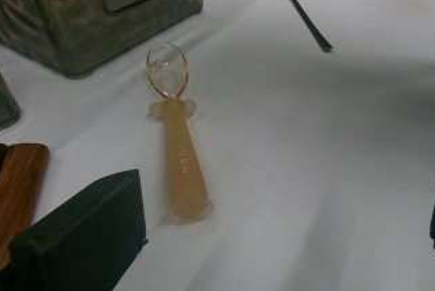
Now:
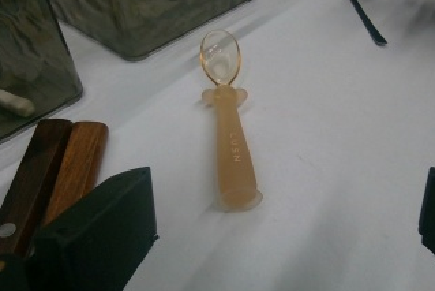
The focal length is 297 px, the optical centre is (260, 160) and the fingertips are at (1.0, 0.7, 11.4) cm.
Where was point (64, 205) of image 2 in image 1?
out of view
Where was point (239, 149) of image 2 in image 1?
[187, 160]
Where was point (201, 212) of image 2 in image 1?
[153, 226]
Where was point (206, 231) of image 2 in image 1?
[160, 245]
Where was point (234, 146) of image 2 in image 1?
[182, 157]
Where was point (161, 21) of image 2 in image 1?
[104, 36]
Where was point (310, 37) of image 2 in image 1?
[258, 47]
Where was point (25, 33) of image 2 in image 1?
out of view
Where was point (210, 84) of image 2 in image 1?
[158, 97]
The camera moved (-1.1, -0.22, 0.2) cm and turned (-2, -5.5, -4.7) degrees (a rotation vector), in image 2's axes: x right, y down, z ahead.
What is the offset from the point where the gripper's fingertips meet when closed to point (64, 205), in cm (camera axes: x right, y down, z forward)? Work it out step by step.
Match in image 1: out of view, so can't triangulate
Depth by eye ≈ 12.4 cm
Right of the camera = (x − centre x) × depth ÷ focal length = (64 − 260) × 12.4 ÷ 297 = -8.2 cm
Down from the camera = (y − centre y) × depth ÷ focal length = (205 − 160) × 12.4 ÷ 297 = 1.9 cm
From the fingertips = (right, down, depth) − fingertips = (-8.2, 1.9, 12.4) − (1.0, 0.7, 11.4) = (-9.2, 1.2, 1.0) cm
Between the fingers? no
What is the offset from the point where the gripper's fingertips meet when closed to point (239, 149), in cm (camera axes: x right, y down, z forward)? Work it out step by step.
Match in image 1: (187, 160)
Lens distortion: small
Corrected for the turn = (187, 160) rotated by (2, 5.5, 4.7) degrees = (217, 145)
Shift in x = 217 − 239 = -22 px
Pixels from centre = 217 − 260 = -43 px
Depth = (focal length × move right − pixels from centre × move ahead) ÷ shift = (297 × (-1.1) − (-43) × 0.2) ÷ (-22) = (-326.7 − (-8.6)) ÷ (-22) = -318.1 ÷ (-22) = 14.5 cm
Right of the camera = (x − centre x) × depth ÷ focal length = (239 − 260) × 14.5 ÷ 297 = -1.0 cm
Down from the camera = (y − centre y) × depth ÷ focal length = (149 − 160) × 14.5 ÷ 297 = -0.5 cm
From the fingertips = (right, down, depth) − fingertips = (-1.0, -0.5, 14.5) − (1.0, 0.7, 11.4) = (-2.0, -1.2, 3.1) cm
Between the fingers? no
